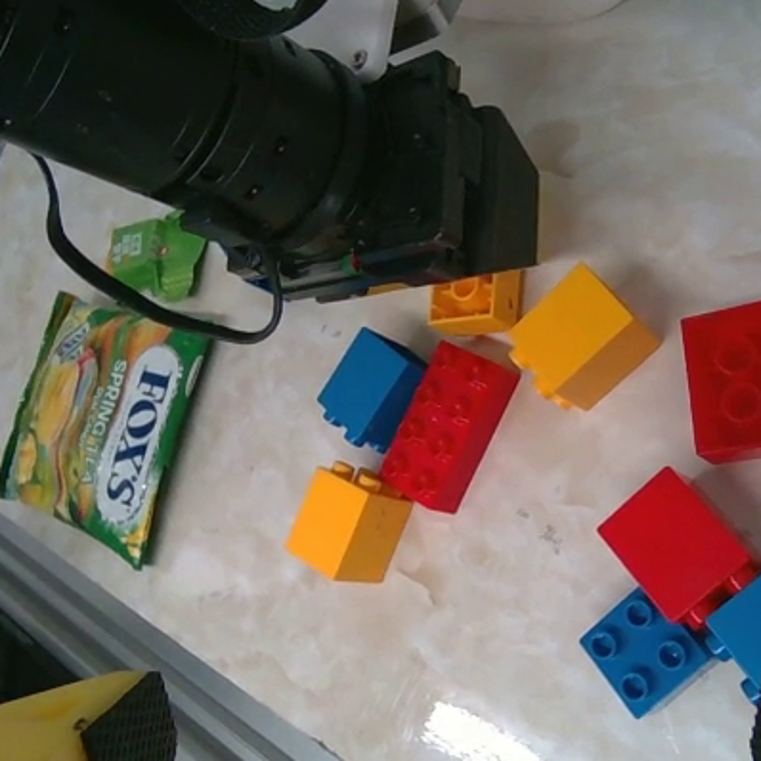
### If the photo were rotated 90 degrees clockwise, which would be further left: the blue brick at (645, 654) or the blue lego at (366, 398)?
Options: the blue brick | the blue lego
the blue brick

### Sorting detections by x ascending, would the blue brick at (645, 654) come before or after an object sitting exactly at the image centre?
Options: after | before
after

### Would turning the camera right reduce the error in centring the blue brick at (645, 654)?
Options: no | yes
yes

